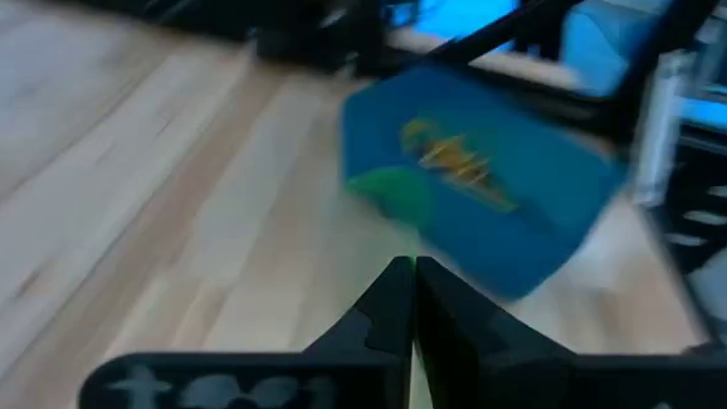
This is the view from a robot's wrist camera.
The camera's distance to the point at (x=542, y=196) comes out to 32.9 cm.
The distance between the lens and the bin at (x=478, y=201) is 24.1 cm.
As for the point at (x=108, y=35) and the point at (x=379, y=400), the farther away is the point at (x=108, y=35).
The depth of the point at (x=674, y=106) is 38.5 cm.
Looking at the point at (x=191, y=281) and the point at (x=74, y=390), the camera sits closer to the point at (x=74, y=390).
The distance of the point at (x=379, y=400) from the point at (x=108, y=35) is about 52.2 cm.
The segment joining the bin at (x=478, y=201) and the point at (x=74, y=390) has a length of 22.6 cm.
